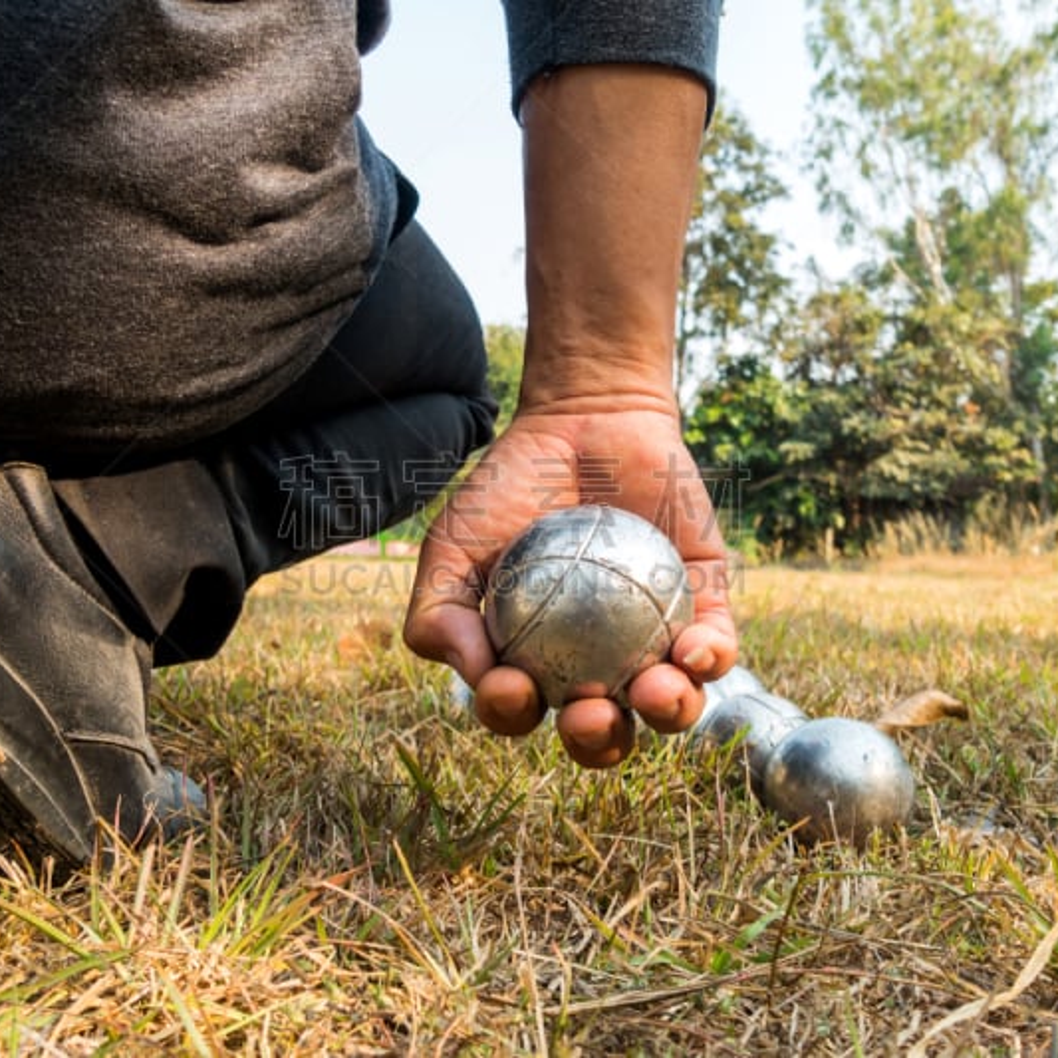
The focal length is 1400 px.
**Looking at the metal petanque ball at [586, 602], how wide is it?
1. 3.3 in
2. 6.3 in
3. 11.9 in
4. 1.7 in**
1. 3.3 in

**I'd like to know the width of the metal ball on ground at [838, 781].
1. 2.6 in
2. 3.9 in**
1. 2.6 in

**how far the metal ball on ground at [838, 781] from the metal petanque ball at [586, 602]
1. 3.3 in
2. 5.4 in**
2. 5.4 in

